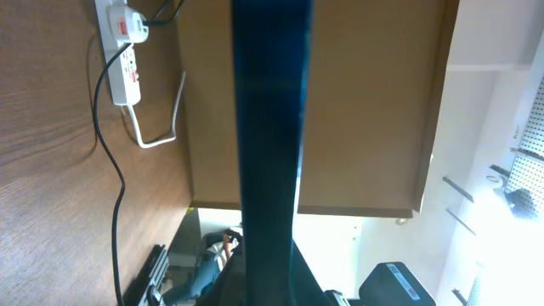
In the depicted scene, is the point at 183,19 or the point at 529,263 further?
the point at 529,263

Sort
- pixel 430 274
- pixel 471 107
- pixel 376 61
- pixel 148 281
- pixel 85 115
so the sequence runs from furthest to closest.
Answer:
pixel 430 274 → pixel 471 107 → pixel 376 61 → pixel 148 281 → pixel 85 115

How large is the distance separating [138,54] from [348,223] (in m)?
2.558

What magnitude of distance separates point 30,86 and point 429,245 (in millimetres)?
3253

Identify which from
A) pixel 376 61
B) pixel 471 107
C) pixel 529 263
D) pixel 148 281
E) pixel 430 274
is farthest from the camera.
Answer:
pixel 430 274

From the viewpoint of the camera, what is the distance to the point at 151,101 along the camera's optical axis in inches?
24.62

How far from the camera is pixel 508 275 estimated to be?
7.047 feet

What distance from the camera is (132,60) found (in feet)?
1.576

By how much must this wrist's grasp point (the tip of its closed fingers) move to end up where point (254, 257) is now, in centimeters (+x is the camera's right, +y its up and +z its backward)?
(-0.3, 1.1, 3.4)

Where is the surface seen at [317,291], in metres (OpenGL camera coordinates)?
(0.010, -0.031, -0.062)

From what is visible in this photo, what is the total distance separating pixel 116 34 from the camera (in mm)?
420

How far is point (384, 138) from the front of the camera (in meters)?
0.880

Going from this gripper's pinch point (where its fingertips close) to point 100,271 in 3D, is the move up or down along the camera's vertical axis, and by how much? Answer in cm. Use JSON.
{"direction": "down", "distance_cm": 15.2}

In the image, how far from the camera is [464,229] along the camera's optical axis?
2.629 meters

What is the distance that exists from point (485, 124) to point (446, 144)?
0.348 metres

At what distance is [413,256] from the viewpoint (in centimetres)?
282.7

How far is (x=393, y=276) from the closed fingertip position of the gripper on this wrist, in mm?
162

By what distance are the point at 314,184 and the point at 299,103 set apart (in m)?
0.904

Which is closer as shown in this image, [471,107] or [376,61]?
[376,61]

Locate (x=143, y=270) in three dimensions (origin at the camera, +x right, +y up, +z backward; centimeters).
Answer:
(-27.3, -24.7, -57.8)

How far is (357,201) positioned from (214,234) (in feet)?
6.267

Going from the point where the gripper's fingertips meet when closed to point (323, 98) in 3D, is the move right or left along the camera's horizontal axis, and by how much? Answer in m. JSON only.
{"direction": "right", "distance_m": 0.156}

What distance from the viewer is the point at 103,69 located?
0.438 m

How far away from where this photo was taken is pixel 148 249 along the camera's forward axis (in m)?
0.603

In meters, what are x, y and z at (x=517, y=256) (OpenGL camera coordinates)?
(1.869, -0.784, -2.088)

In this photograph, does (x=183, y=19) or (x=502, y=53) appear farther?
(x=502, y=53)

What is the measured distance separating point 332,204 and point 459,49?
6.345ft
